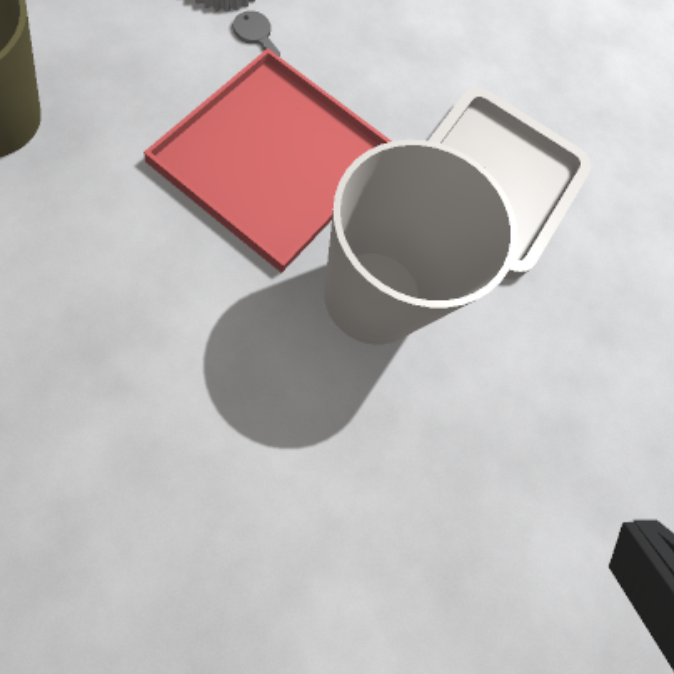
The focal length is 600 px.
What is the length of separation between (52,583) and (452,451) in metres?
0.203

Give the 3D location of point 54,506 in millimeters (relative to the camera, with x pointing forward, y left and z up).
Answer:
(277, 133, -79)

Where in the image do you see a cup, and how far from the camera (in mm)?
(414,239), 326 mm

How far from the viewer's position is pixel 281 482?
301 mm

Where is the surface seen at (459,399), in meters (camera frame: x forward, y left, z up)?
(0.334, -0.066, -0.033)

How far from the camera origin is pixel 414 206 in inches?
12.04

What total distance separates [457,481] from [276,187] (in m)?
0.192

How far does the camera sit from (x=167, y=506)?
0.943 ft

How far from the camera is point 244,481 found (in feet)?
0.978

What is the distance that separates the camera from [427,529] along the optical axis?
0.309 meters

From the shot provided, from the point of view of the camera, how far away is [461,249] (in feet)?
0.987

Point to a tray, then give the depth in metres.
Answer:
[266, 157], 0.353 metres

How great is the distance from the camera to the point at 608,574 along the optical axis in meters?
0.320

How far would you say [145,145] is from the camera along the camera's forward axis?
34.4 centimetres

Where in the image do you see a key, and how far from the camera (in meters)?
(254, 30), 0.381 meters

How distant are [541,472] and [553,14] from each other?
33.3 cm
